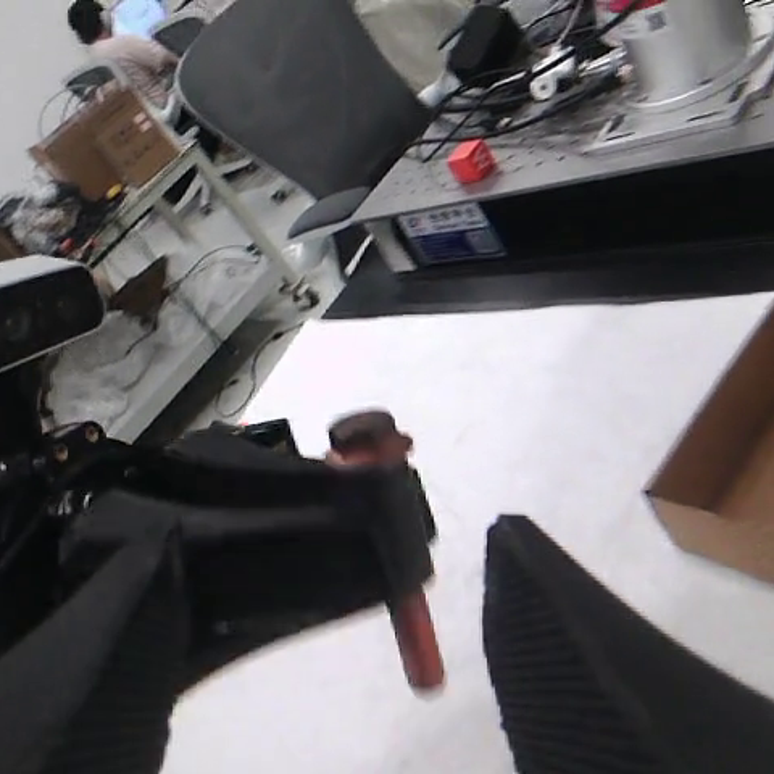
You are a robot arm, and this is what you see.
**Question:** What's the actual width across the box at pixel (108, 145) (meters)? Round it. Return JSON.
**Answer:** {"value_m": 0.3}

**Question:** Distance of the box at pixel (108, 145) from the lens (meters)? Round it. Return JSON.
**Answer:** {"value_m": 2.3}

